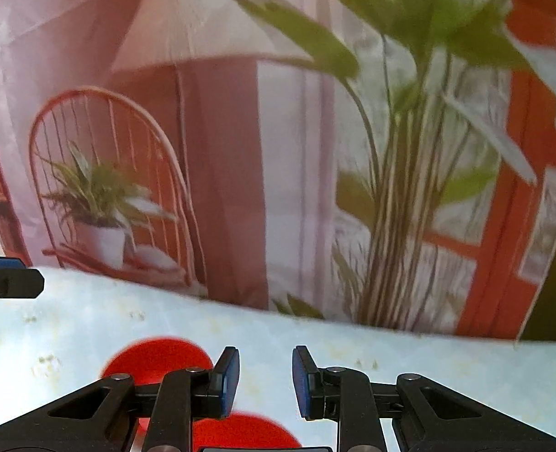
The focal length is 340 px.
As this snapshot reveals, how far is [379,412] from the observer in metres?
0.082

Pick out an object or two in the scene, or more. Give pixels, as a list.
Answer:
- table (440, 380)

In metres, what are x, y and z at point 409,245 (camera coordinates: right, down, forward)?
(0.161, 0.020, 0.401)

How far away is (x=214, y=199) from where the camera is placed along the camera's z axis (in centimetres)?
47.1

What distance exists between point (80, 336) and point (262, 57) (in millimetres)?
424

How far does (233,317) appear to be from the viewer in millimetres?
439

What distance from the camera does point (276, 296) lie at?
1.690ft

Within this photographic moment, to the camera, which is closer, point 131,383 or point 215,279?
point 131,383

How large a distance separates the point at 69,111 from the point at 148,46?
0.660ft

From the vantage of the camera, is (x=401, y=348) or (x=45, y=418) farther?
(x=401, y=348)

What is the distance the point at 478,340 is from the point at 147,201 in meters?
0.523

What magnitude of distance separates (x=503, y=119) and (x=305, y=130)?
227 millimetres

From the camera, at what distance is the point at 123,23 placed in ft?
1.256

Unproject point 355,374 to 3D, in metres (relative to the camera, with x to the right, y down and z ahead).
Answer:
(0.023, 0.043, 0.092)

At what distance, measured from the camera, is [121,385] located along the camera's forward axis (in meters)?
0.076

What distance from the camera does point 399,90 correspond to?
330 millimetres

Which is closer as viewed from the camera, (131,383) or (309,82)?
(131,383)

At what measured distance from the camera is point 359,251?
428 millimetres
